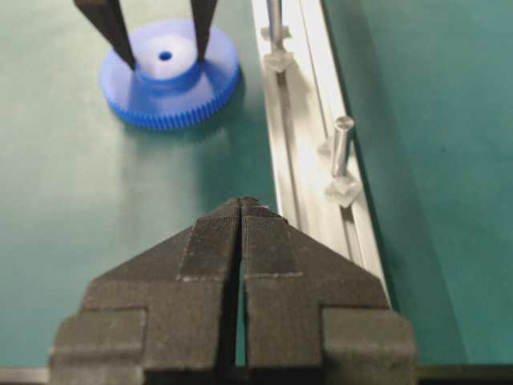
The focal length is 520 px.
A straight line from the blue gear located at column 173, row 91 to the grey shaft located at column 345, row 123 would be 15.7 cm long.
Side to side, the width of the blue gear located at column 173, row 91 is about 11.2 cm.
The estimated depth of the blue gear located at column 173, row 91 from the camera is 41.0 cm.
